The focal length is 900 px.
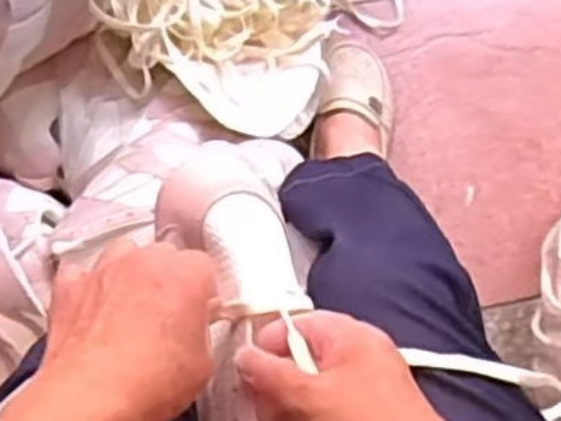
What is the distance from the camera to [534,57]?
39.62 inches

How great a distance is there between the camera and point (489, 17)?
101.9 centimetres

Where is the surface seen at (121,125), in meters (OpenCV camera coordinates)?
(-0.142, -0.075, 0.787)

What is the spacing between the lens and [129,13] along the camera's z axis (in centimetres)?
76.1

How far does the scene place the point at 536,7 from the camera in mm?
1026

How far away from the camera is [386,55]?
0.99 meters

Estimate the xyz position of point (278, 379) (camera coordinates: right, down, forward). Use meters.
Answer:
(-0.002, 0.076, 0.399)

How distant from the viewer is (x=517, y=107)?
990 mm

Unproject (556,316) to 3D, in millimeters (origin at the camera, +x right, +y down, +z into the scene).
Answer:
(246, 97, 827)

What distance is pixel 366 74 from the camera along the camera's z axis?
93.6 cm

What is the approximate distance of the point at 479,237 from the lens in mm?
935

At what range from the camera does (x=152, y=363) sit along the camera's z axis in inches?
13.81
